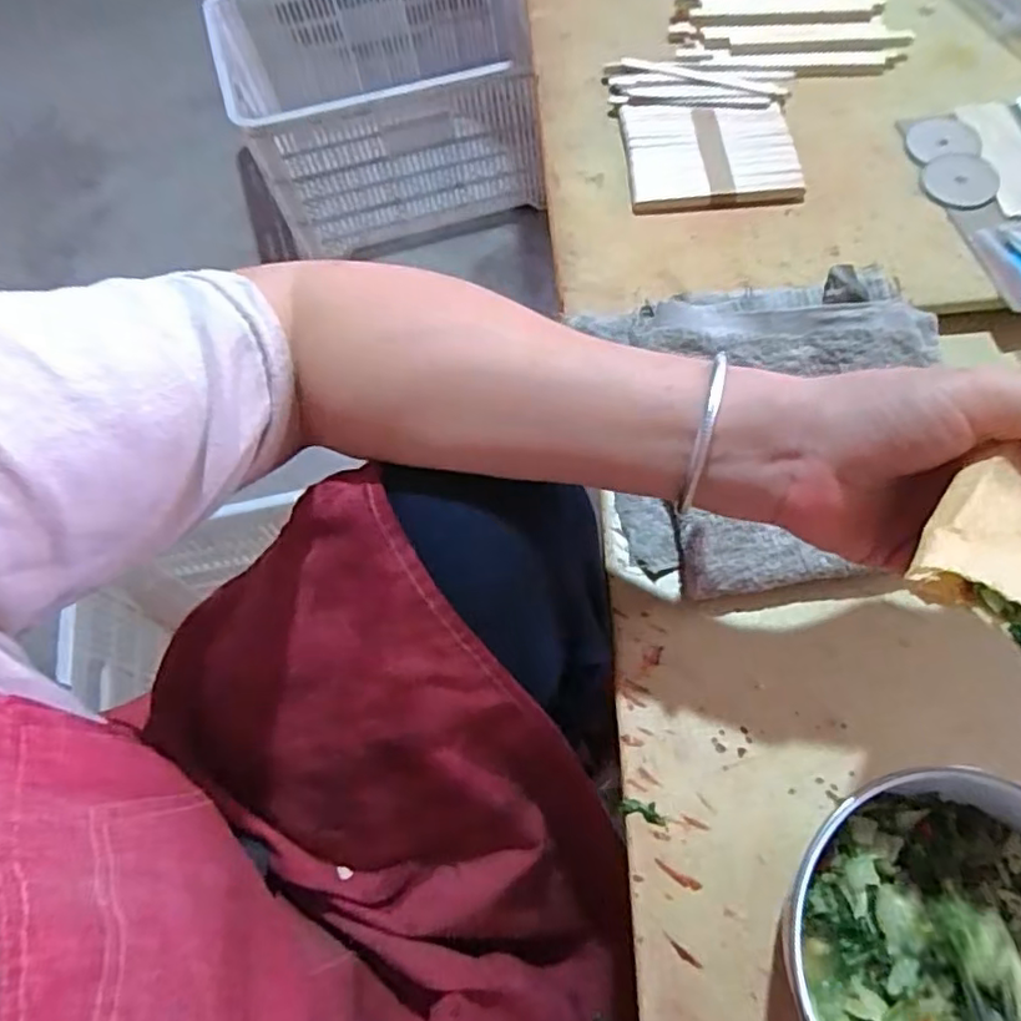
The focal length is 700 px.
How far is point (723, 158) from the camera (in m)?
0.514
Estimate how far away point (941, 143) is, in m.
0.529
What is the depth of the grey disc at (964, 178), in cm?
51.2
